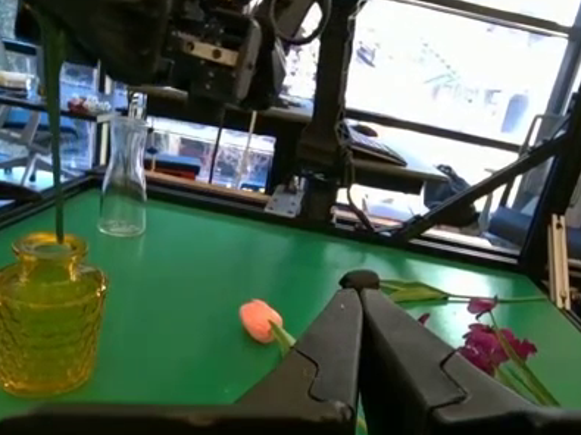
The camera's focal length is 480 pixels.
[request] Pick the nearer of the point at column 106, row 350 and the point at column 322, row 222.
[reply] the point at column 106, row 350
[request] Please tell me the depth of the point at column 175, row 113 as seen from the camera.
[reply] 110.7 centimetres
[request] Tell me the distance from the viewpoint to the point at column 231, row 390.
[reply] 36.9 centimetres
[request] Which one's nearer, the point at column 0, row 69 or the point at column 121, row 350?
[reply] the point at column 121, row 350
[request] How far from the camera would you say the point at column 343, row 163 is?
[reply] 73.8 centimetres
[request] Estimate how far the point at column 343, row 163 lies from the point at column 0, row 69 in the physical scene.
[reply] 222.0 centimetres
